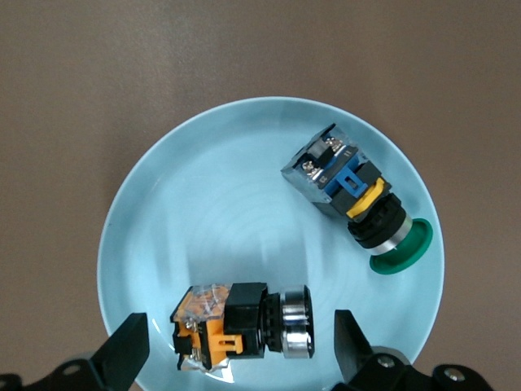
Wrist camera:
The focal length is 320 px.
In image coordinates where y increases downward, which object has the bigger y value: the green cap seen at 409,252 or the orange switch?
the orange switch
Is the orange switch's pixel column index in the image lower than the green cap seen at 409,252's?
yes
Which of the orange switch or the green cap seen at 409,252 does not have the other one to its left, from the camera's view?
the orange switch
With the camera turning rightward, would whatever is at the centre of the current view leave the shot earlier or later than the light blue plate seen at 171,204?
later
